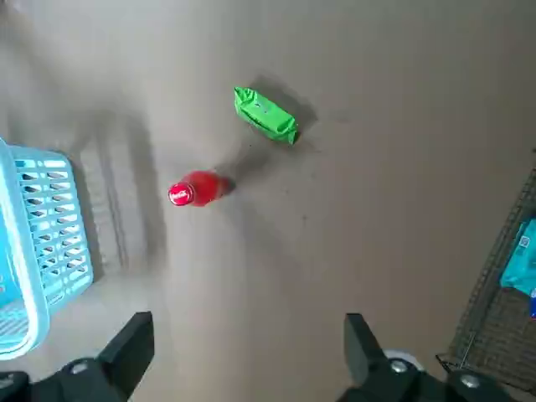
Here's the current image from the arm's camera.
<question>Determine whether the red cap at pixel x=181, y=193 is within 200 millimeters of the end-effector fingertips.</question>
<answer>No</answer>
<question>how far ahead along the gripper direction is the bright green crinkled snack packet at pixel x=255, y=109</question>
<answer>About 367 millimeters</answer>
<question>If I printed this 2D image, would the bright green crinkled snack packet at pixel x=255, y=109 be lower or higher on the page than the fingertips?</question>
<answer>Higher</answer>
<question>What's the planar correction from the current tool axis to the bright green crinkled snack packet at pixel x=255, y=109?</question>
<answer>Left: 14 millimeters; up: 158 millimeters</answer>
